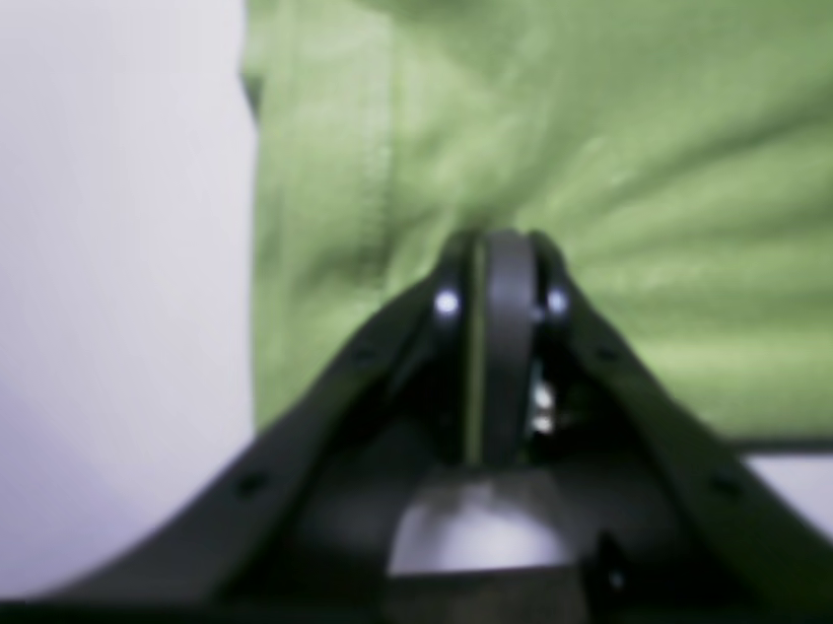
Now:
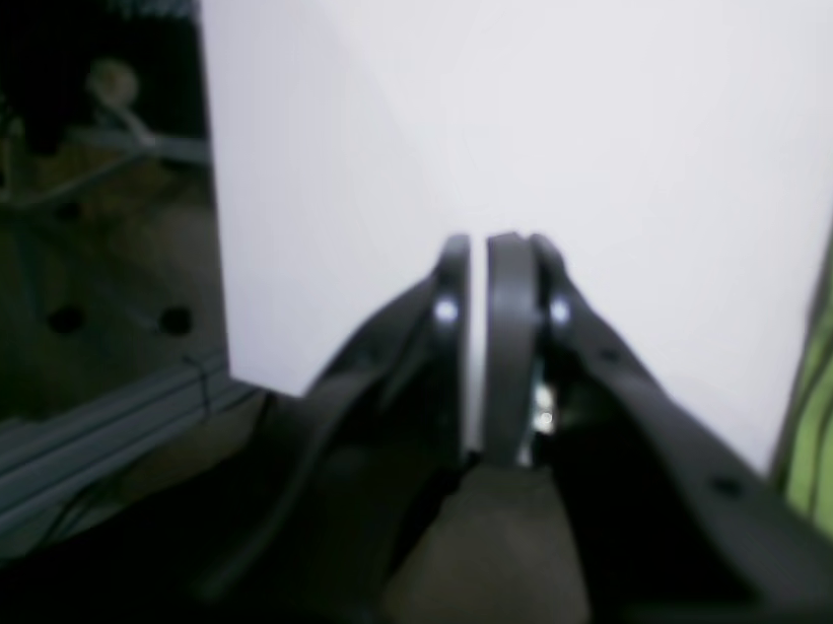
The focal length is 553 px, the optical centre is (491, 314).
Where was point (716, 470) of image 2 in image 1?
on the gripper
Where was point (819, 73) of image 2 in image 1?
out of view
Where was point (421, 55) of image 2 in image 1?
out of view
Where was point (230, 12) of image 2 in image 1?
out of view
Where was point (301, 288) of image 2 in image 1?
out of view
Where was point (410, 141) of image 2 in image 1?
out of view
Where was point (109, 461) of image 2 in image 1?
out of view
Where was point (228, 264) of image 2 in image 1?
out of view
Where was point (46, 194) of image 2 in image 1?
out of view
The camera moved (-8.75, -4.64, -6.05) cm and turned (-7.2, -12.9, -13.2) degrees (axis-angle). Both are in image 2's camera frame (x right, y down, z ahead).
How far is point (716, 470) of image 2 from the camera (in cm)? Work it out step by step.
In image 1: it moves with the camera, so can't triangulate
Depth ≈ 6.6 cm
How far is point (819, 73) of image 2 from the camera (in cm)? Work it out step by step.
In image 1: out of view, so can't triangulate
Depth ≈ 14.7 cm
